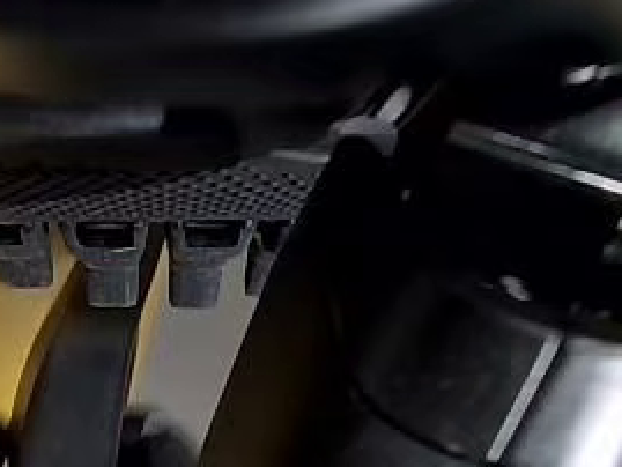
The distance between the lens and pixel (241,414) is 3in.
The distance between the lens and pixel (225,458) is 3in.
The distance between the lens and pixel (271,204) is 4in.
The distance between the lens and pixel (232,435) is 3in.
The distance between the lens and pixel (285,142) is 3in.
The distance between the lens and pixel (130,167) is 3in.
